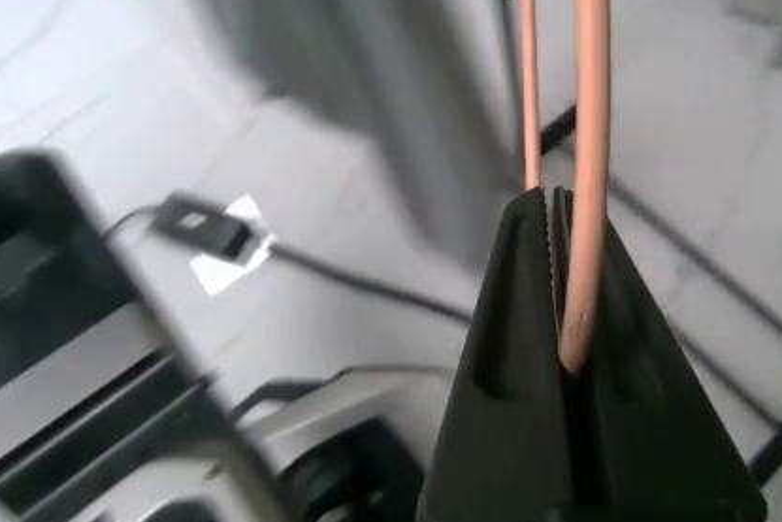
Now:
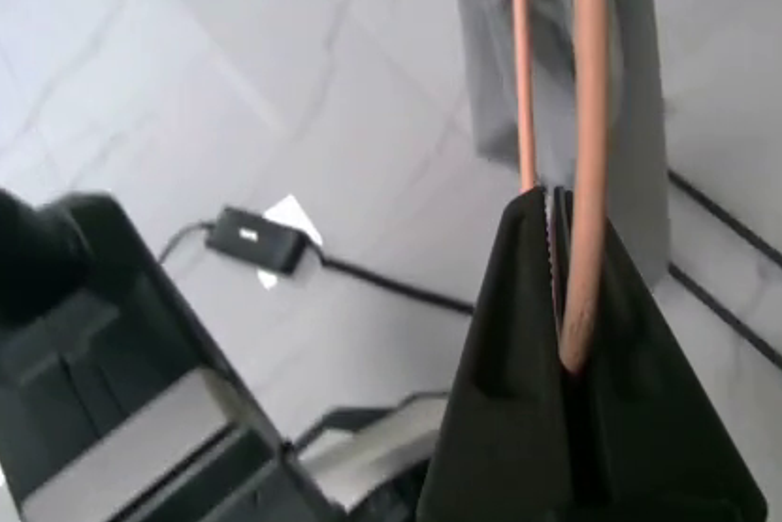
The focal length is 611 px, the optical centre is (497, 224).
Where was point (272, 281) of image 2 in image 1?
[216, 264]
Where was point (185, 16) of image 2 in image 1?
[139, 7]
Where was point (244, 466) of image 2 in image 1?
[164, 392]
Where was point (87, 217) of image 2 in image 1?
[31, 169]
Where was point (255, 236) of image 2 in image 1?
[201, 220]
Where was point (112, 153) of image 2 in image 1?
[59, 135]
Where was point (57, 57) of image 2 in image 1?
[3, 40]
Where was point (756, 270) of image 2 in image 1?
[675, 266]
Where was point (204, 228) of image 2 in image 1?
[151, 212]
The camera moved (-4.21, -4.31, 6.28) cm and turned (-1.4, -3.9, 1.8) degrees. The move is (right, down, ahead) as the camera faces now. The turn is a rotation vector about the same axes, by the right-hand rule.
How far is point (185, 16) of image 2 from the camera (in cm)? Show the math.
In image 1: (139, 7)
Lens distortion: small
Without the rotation = (139, 7) rotated by (1.4, 3.9, -1.8) degrees = (183, 9)
Parallax in y = 9 - 16 = -7 px, too small to triangulate
Depth by eye ~ 162.4 cm
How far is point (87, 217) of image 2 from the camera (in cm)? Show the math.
In image 1: (31, 169)
Lens distortion: too large to triangulate
Depth by eye ~ 48.8 cm
